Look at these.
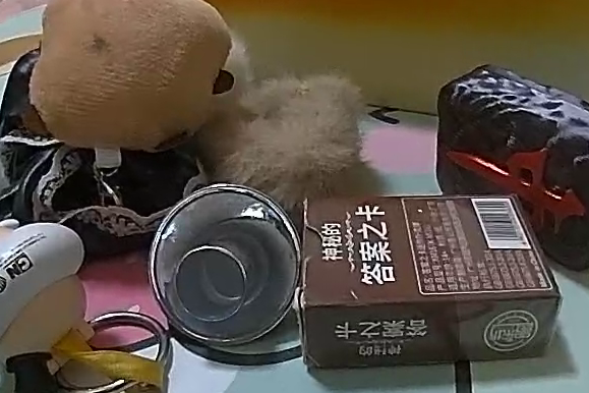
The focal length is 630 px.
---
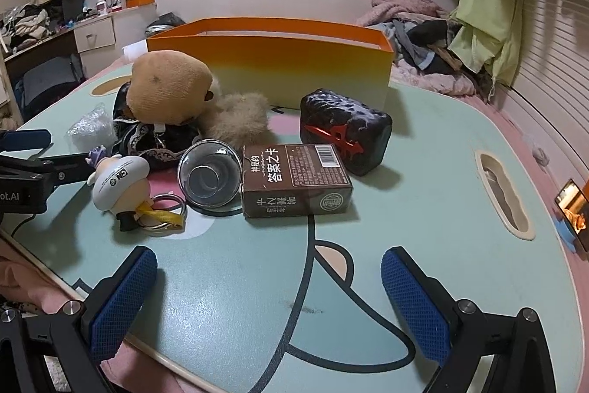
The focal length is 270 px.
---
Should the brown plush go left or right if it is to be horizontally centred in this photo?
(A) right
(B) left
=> A
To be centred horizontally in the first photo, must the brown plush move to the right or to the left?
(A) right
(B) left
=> A
